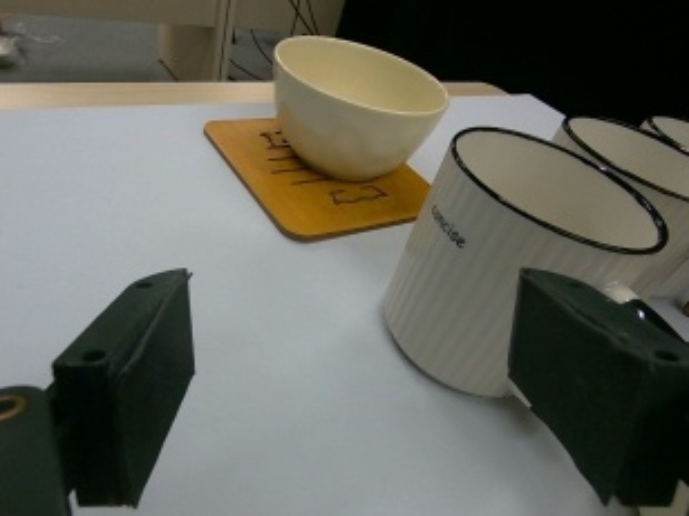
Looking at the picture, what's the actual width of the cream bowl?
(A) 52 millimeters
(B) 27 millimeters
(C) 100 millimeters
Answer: (C) 100 millimeters
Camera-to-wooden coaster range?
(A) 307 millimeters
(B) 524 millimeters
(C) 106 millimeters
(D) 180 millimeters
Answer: (A) 307 millimeters
